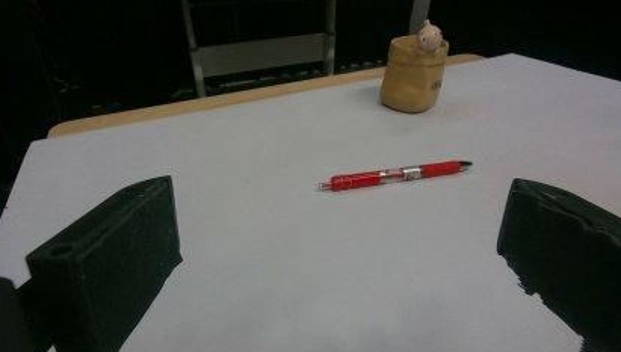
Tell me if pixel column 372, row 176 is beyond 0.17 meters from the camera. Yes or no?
Yes
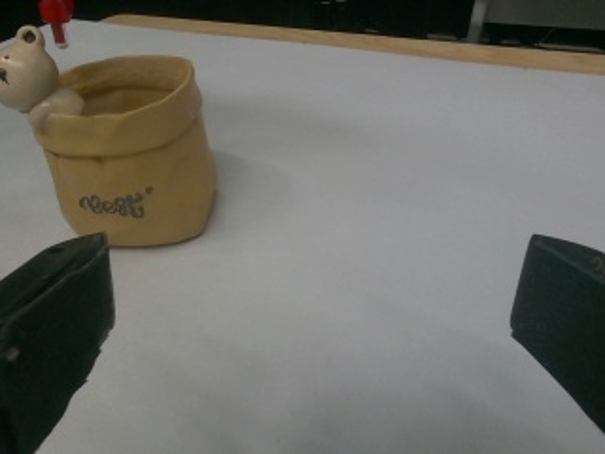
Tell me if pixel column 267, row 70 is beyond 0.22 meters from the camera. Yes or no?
Yes
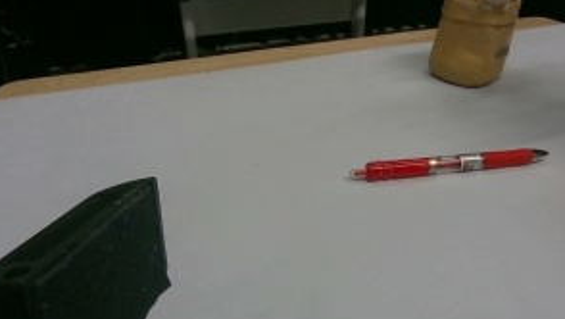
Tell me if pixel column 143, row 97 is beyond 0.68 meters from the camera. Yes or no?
No
